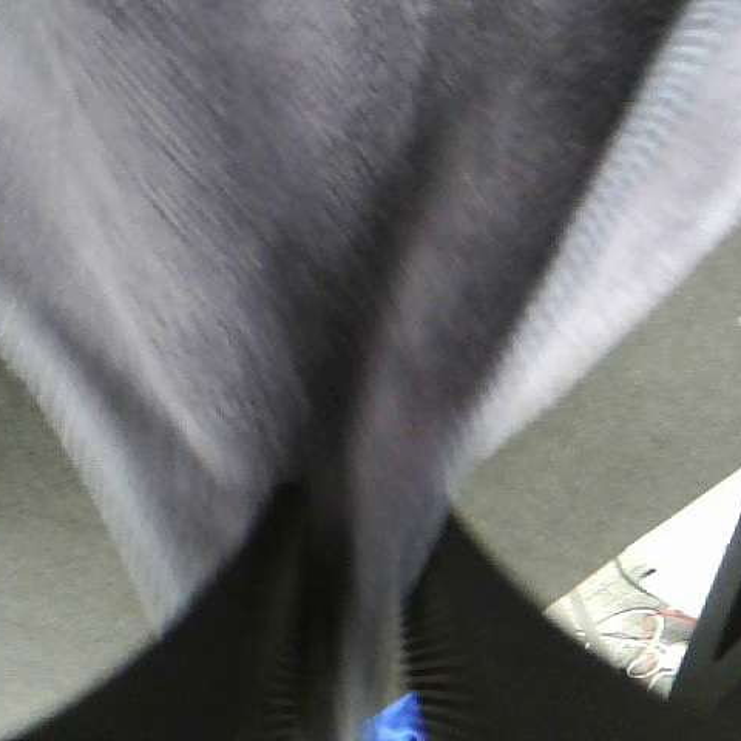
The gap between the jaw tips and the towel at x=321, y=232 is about 5 centimeters.
